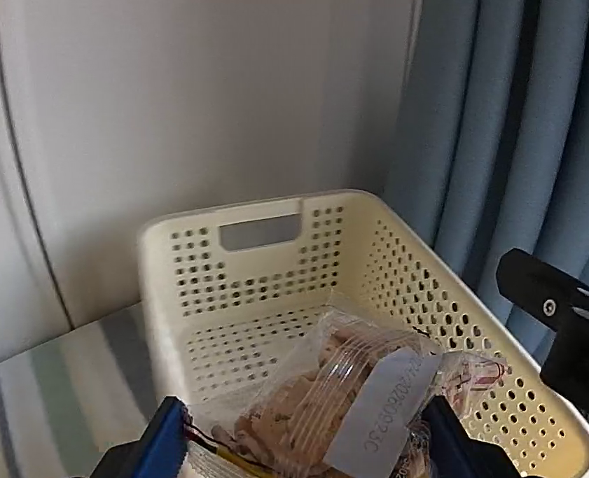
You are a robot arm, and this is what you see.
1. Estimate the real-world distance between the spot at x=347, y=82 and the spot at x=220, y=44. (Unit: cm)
Around 16cm, point to point.
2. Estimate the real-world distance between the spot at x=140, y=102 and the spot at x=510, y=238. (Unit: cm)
Around 35cm, point to point.
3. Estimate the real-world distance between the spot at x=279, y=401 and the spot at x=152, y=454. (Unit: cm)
Around 4cm, point to point.
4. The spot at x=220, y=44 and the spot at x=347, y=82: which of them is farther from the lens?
The spot at x=347, y=82, I'd say.
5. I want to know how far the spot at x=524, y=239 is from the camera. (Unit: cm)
It's about 37cm away.
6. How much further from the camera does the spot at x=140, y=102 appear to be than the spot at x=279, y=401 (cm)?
The spot at x=140, y=102 is farther by 22cm.
